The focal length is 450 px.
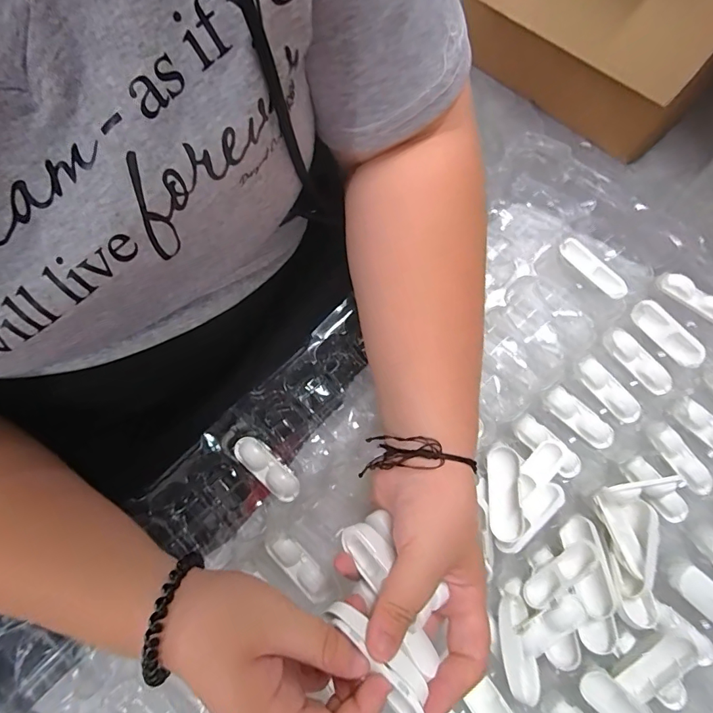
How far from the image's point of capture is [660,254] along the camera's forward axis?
0.370 metres

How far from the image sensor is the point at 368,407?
365 mm

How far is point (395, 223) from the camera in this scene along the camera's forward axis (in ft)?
0.917

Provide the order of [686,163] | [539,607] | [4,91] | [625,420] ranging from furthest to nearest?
[686,163] → [625,420] → [539,607] → [4,91]

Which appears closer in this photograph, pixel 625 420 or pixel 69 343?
pixel 69 343

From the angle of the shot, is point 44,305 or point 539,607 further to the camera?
point 539,607

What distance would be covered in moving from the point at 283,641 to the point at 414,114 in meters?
0.296

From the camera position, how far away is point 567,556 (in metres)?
0.323

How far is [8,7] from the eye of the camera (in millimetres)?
147

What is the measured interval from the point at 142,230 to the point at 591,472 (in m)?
0.350

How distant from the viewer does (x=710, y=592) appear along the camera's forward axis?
0.329 m

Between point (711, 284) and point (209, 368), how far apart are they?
400 millimetres

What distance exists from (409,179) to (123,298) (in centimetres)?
18.1

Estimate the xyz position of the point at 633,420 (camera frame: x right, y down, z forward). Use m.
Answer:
(0.211, 0.049, 0.353)

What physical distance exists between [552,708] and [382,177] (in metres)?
0.388

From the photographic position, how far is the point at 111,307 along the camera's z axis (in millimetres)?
230

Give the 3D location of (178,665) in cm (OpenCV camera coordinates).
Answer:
(-9.2, 15.9, 22.1)

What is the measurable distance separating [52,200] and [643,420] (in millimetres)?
405

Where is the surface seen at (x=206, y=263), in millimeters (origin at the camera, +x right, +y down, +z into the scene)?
(-88, -54, 257)

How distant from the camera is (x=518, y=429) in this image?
354mm

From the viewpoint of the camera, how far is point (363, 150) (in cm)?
28.6

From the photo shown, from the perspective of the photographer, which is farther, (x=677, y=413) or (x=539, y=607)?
(x=677, y=413)

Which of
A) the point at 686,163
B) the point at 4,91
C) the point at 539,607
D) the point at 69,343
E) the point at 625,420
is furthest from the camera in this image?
the point at 686,163
